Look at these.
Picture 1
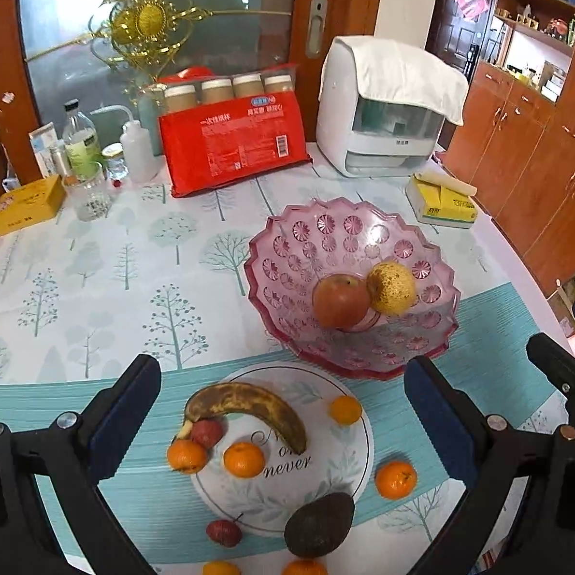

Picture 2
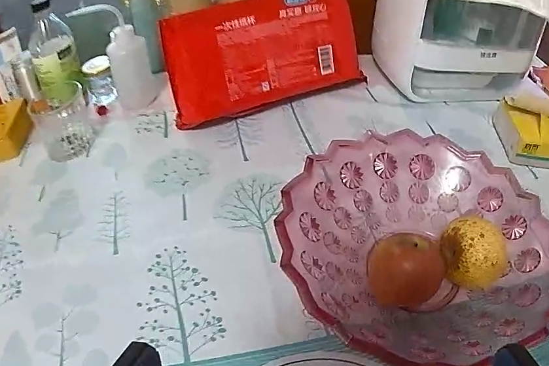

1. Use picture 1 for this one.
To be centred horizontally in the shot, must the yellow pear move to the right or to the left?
left
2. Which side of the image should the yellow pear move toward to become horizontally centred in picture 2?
left
